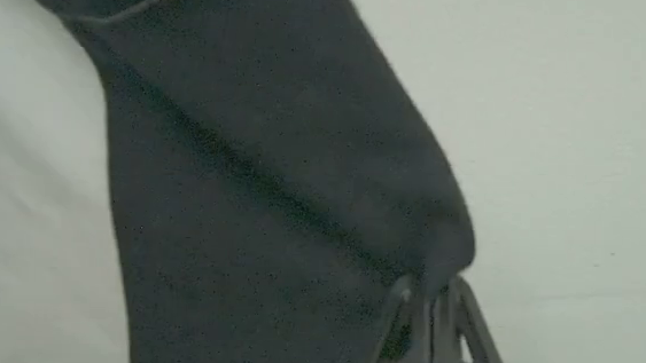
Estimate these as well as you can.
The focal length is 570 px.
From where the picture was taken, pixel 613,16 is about 139mm away.
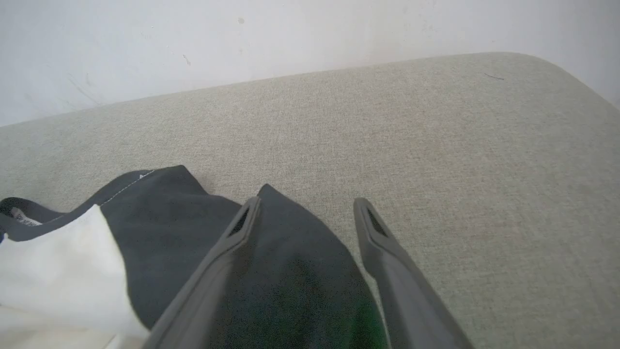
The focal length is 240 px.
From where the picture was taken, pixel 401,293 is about 66mm away.
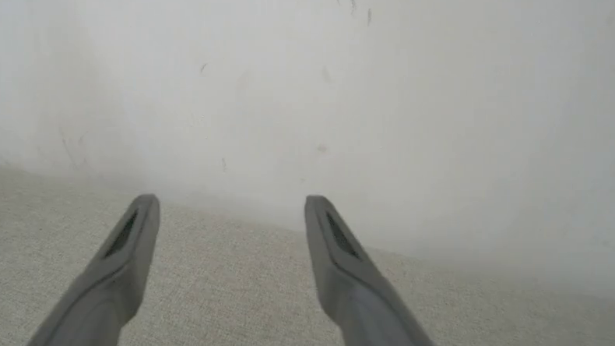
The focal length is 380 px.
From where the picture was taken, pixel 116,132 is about 505mm away.
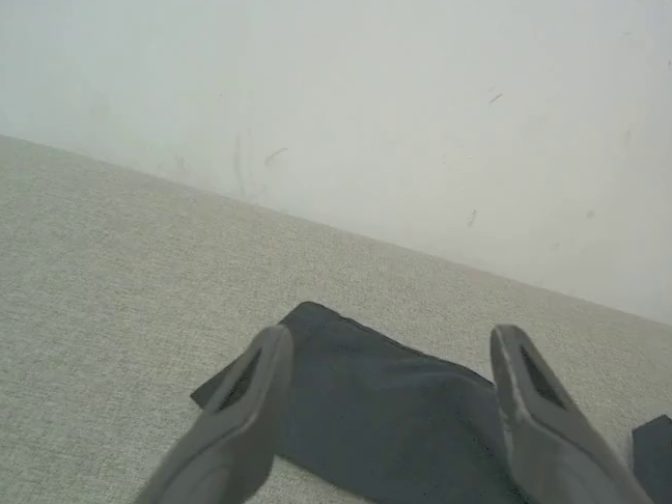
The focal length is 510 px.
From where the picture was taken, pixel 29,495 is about 188mm away.
